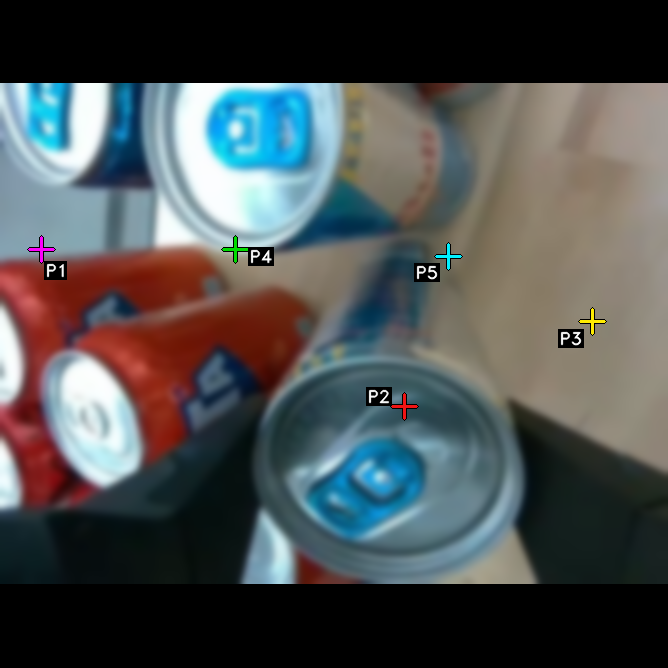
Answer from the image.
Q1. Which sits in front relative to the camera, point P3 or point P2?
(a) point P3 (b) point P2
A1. b

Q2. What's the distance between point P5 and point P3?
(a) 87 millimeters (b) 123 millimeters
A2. a

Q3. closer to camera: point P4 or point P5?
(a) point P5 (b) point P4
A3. b

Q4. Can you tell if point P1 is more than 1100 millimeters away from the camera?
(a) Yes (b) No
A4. a

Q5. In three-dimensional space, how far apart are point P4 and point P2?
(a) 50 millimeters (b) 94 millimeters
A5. a

